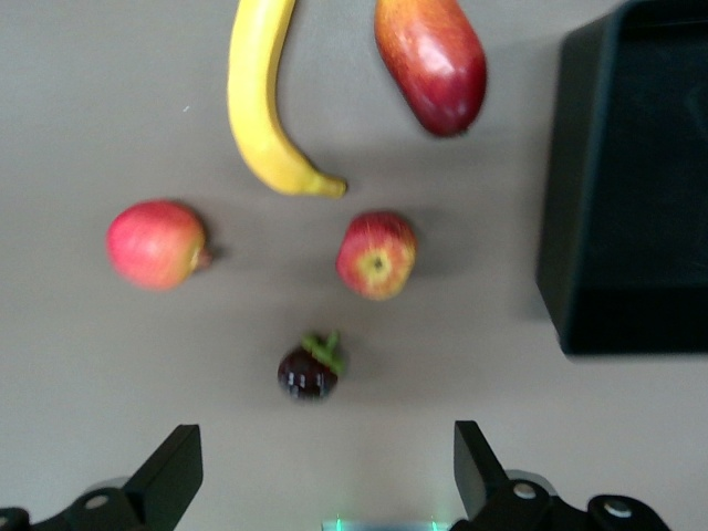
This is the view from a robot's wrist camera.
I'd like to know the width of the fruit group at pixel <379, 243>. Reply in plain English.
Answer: Approximately 0.061 m.
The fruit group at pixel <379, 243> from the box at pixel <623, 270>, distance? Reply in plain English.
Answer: Estimated: 0.239 m.
